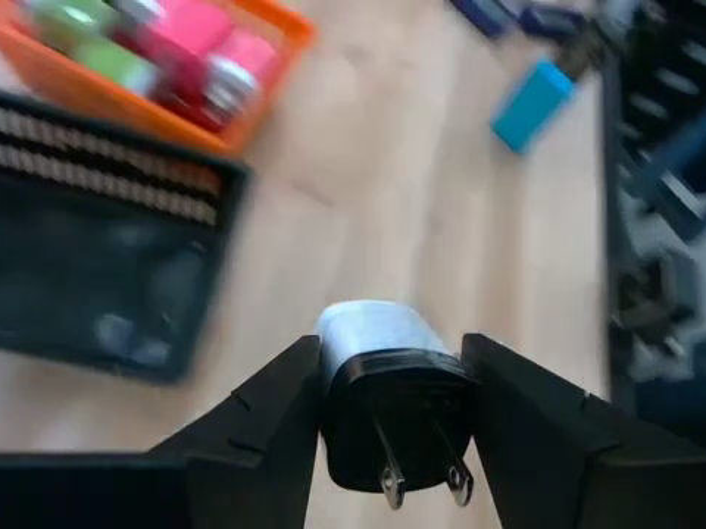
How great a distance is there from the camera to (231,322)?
0.252 metres

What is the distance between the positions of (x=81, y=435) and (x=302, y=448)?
18.1 cm

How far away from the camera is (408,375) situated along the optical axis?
3.36 inches

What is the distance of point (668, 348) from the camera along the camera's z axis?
30.7cm

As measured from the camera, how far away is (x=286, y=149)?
0.309 meters

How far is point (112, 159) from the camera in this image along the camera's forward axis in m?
0.234

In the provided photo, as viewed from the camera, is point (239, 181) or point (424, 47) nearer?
point (239, 181)

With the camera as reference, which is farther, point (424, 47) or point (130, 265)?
point (424, 47)

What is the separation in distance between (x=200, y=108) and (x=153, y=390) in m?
0.146

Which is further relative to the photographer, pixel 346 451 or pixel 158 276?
pixel 158 276

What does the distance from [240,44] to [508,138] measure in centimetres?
21.0

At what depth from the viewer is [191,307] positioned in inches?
9.74

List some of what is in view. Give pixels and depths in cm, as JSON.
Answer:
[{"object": "small black-and-white plug adapter", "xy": [390, 385], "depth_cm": 8.5}]

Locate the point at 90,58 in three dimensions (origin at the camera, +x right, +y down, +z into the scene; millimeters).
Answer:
(-128, -100, 230)

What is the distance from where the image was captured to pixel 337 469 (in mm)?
91

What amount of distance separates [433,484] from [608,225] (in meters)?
0.332

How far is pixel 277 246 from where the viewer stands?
0.278 metres

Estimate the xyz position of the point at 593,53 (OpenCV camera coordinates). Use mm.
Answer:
(191, -167, 376)
